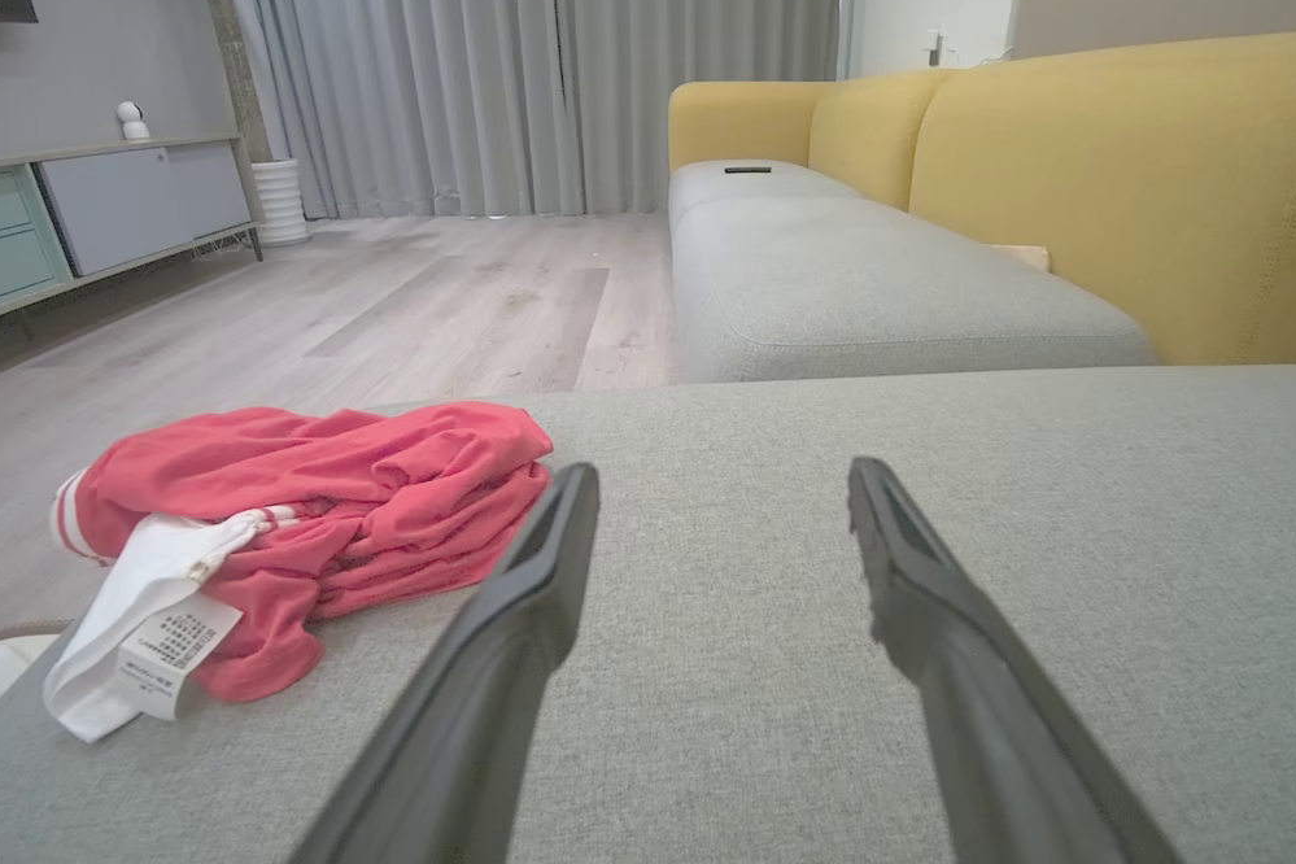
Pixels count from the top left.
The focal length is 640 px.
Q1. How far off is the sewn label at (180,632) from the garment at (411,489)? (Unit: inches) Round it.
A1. Approximately 4 in.

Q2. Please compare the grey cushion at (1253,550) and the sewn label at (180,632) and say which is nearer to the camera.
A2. The sewn label is in front.

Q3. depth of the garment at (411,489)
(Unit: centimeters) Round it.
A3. 29 cm from the camera.

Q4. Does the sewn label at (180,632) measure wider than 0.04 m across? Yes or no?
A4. no

